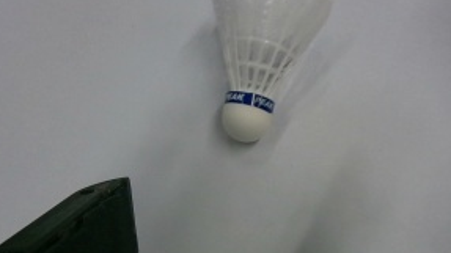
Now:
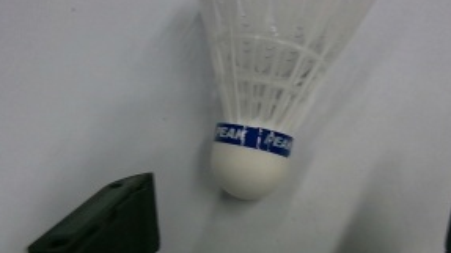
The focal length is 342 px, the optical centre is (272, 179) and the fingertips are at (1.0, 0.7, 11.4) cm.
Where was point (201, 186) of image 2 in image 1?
[216, 140]
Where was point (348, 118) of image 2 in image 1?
[314, 96]
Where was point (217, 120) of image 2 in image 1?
[226, 91]
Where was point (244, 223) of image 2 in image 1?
[242, 164]
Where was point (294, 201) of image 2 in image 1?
[276, 147]
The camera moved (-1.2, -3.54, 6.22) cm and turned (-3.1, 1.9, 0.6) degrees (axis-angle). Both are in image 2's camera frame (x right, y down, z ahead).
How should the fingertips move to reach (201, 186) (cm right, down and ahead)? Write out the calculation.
Same point in image 1: (216, 140)
Lens distortion: small
With the camera's turn undone = (216, 140) rotated by (3.1, -1.9, -0.6) degrees = (203, 121)
Disparity in y = 121 - 186 = -65 px
Pixels from centre = 121 - 179 = -58 px
Depth = (focal length * move down - pixels from centre * move ahead) / disparity = (342 * (-3.54) - (-58) * 6.22) / (-65) = (-1210.68 - (-360.76)) / (-65) = -849.92 / (-65) = 13.1 cm
Right of the camera = (x - centre x) * depth / focal length = (201 - 272) * 13.1 / 342 = -2.7 cm
Down from the camera = (y - centre y) * depth / focal length = (186 - 179) * 13.1 / 342 = 0.3 cm
Offset = (right, down, depth) - fingertips = (-2.7, 0.3, 13.1) - (1.0, 0.7, 11.4) = (-3.7, -0.4, 1.7) cm
Is that point where the fingertips would close? no
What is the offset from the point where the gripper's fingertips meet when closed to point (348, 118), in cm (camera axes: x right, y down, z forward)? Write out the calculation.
Same point in image 1: (314, 96)
Lens distortion: small
With the camera's turn undone = (314, 96) rotated by (3.1, -1.9, -0.6) degrees = (302, 76)
Disparity in x = 302 - 348 = -46 px
Pixels from centre = 302 - 272 = 30 px
Depth = (focal length * move right - pixels from centre * move ahead) / disparity = (342 * (-1.2) - 30 * 6.22) / (-46) = (-410.4 - 186.6) / (-46) = -597 / (-46) = 13.0 cm
Right of the camera = (x - centre x) * depth / focal length = (348 - 272) * 13.0 / 342 = 2.9 cm
Down from the camera = (y - centre y) * depth / focal length = (118 - 179) * 13.0 / 342 = -2.3 cm
Offset = (right, down, depth) - fingertips = (2.9, -2.3, 13.0) - (1.0, 0.7, 11.4) = (1.9, -3.0, 1.6) cm
Is that point where the fingertips would close? no
